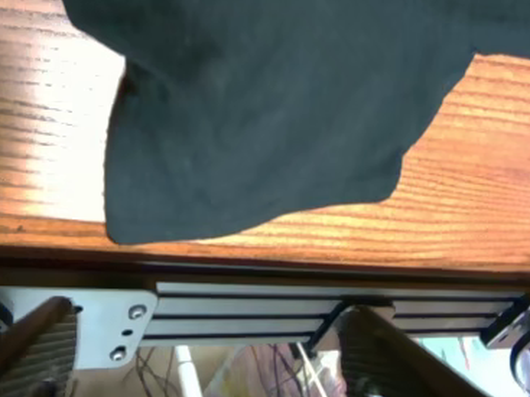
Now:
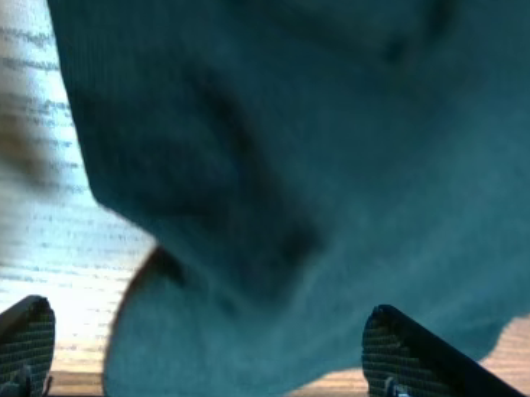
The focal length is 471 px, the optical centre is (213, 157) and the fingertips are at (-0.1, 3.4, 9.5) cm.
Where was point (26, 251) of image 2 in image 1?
[37, 91]
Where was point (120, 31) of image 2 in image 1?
out of view
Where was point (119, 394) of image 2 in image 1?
[118, 230]
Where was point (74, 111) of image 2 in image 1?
out of view
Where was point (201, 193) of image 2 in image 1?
[130, 8]
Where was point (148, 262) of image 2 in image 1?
[118, 93]
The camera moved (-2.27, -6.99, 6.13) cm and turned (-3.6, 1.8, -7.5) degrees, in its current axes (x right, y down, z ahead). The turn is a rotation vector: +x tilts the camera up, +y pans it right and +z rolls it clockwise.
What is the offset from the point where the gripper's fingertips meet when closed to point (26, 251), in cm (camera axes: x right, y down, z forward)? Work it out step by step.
Match in image 1: (37, 91)
Lens distortion: small
With the camera's turn undone = (37, 91) rotated by (3.6, -1.8, 7.5) degrees = (30, 36)
Shift in y = 36 − 251 = -215 px
Pixels from centre = 36 − 157 = -121 px
Depth = (focal length × move down − pixels from centre × move ahead) ÷ shift = (471 × (-6.99) − (-121) × 6.13) ÷ (-215) = (-3292.29 − (-741.73)) ÷ (-215) = -2550.56 ÷ (-215) = 11.9 cm
Right of the camera = (x − centre x) × depth ÷ focal length = (26 − 213) × 11.9 ÷ 471 = -4.7 cm
Down from the camera = (y − centre y) × depth ÷ focal length = (251 − 157) × 11.9 ÷ 471 = 2.4 cm
Offset = (right, down, depth) − fingertips = (-4.7, 2.4, 11.9) − (-0.1, 3.4, 9.5) = (-4.6, -1.0, 2.4) cm
Is that point where the fingertips would close? no
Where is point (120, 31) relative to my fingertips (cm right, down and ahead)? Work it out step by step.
Match in image 1: out of view, so can't triangulate
Depth ≈ 8.0 cm
Right of the camera = (x − centre x) × depth ÷ focal length = (120 − 213) × 8.0 ÷ 471 = -1.6 cm
Down from the camera = (y − centre y) × depth ÷ focal length = (31 − 157) × 8.0 ÷ 471 = -2.1 cm
Offset = (right, down, depth) − fingertips = (-1.6, -2.1, 8.0) − (-0.1, 3.4, 9.5) = (-1.5, -5.5, -1.5) cm
Is that point where the fingertips would close? no
